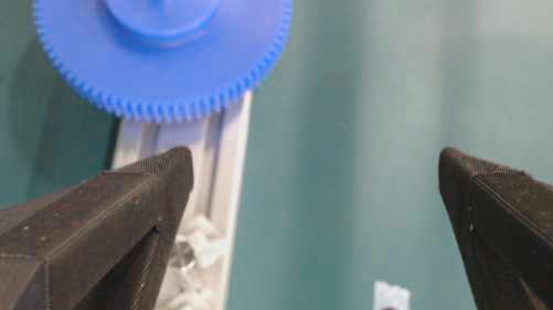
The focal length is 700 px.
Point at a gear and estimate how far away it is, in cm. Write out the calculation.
Pixel: (150, 54)
Endpoints: (34, 8), (290, 8)
Apparent size = 290 - 34 = 256 px
Physical size ≈ 11.7 cm
Depth = focal length * physical size / apparent size = 700 * 11.7 / 256 = 32.0 cm
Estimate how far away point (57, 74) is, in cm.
37.0
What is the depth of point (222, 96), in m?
0.32
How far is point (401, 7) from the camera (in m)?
0.42
